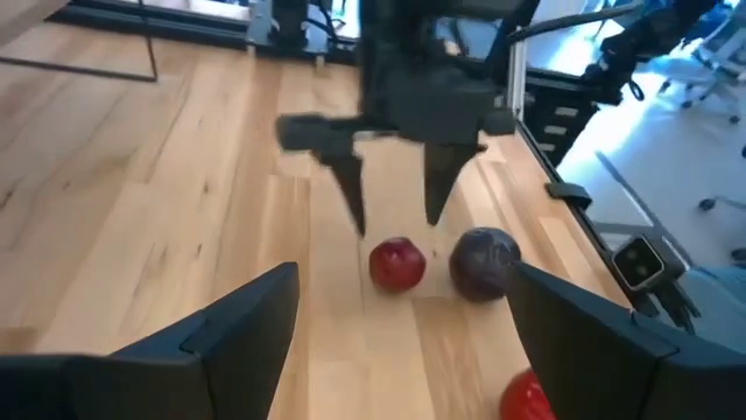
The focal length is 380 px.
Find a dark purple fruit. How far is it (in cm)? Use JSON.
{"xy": [485, 256], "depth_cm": 31.1}
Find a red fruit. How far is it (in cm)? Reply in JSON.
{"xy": [398, 258], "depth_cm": 30.7}
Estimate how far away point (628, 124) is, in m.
2.95
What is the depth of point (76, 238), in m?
0.30
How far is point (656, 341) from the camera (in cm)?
6.3
